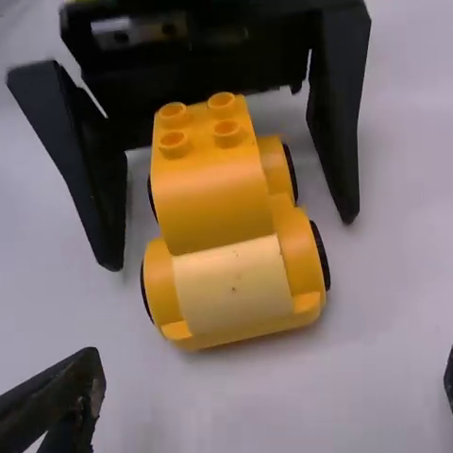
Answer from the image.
My fingers vs the studded yellow block @ x=232, y=273: how far apart, left to right, in cm? Count right as positive.

-1.3

Along the line the hand is pointing, how far ahead of the fingertips does the studded yellow block @ x=232, y=273 lie, in cm?

2.1

What vertical correction in the tool frame aligns the tool tip with the studded yellow block @ x=232, y=273, in cm? Positive means up.

1.5

